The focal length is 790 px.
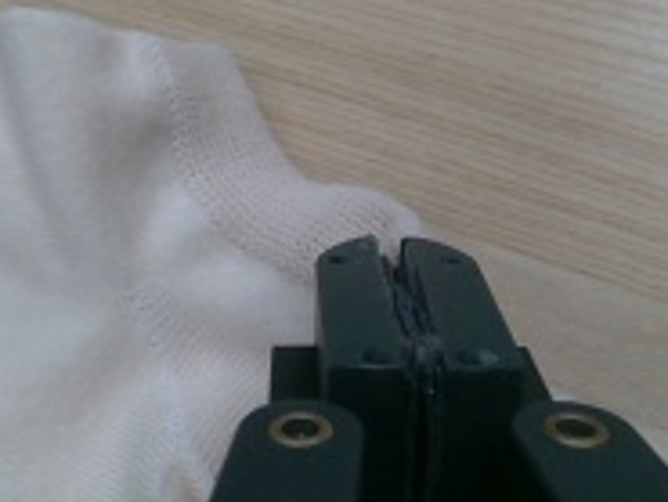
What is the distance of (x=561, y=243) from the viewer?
0.122 metres

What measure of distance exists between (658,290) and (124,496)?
8.0 centimetres

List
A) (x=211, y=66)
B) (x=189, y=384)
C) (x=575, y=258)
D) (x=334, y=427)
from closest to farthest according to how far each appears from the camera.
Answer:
(x=334, y=427)
(x=189, y=384)
(x=575, y=258)
(x=211, y=66)

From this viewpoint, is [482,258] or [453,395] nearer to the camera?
[453,395]

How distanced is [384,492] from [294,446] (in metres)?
0.014

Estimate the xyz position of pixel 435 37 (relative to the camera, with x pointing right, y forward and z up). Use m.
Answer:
(0.019, 0.147, 0.040)

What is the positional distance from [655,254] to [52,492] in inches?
3.63

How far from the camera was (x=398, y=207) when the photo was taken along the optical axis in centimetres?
12.5

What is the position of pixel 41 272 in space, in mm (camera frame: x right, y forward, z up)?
(-41, 109, -3)

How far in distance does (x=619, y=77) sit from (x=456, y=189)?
0.123 ft

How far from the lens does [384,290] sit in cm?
8.8

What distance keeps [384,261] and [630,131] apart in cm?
6.0

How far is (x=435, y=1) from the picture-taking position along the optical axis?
15.2cm

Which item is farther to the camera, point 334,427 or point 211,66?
point 211,66

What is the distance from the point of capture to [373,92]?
14.1 centimetres

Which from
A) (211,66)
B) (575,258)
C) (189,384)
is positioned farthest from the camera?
(211,66)

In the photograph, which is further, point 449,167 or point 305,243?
point 449,167

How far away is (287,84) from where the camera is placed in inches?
5.67

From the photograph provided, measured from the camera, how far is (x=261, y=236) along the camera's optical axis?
0.108 m

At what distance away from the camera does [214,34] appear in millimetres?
152

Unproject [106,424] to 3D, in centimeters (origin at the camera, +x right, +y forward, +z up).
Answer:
(-2.9, 9.8, -2.2)

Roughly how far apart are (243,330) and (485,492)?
1.46 inches

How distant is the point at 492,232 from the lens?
0.407ft
